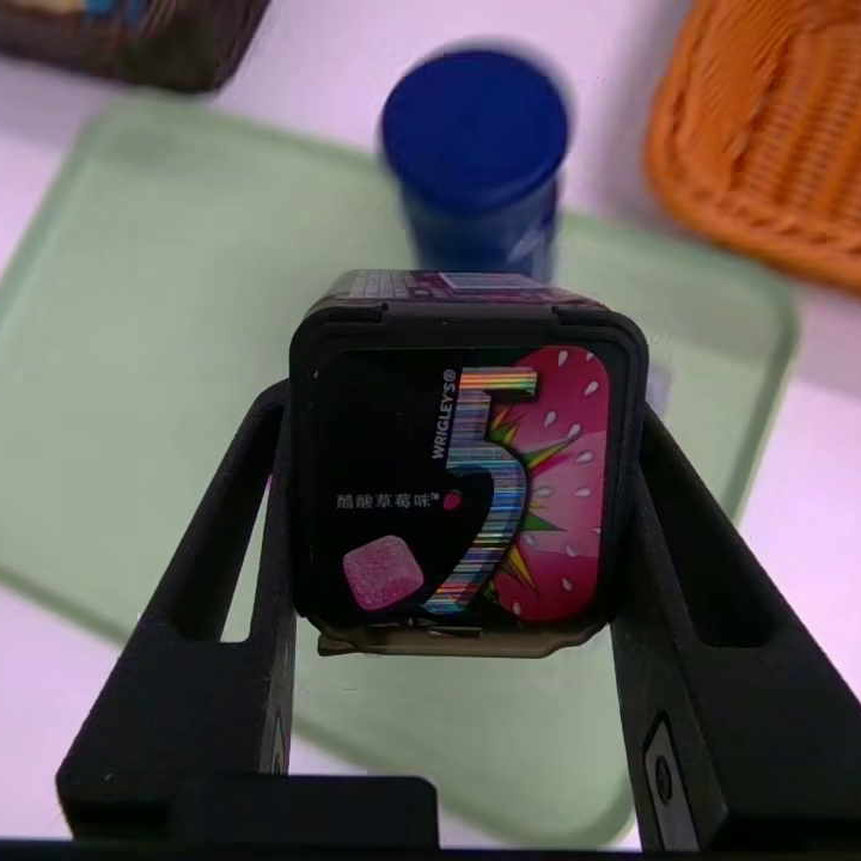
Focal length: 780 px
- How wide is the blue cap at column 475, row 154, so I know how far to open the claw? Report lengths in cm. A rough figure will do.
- 5 centimeters
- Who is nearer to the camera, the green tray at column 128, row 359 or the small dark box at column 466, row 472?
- The small dark box
